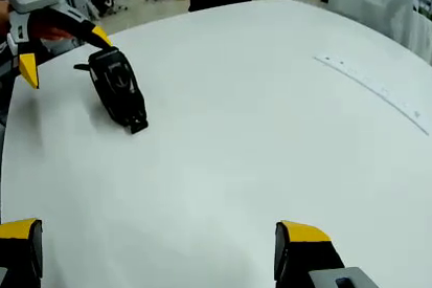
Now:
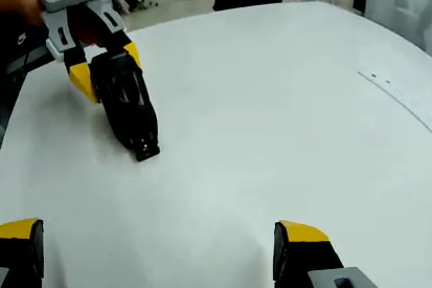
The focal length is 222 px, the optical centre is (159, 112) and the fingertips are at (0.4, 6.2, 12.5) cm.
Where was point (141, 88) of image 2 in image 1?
[132, 77]
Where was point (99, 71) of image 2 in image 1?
[98, 65]
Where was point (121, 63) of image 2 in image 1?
[115, 57]
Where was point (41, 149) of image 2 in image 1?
[41, 145]
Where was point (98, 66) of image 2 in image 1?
[96, 61]
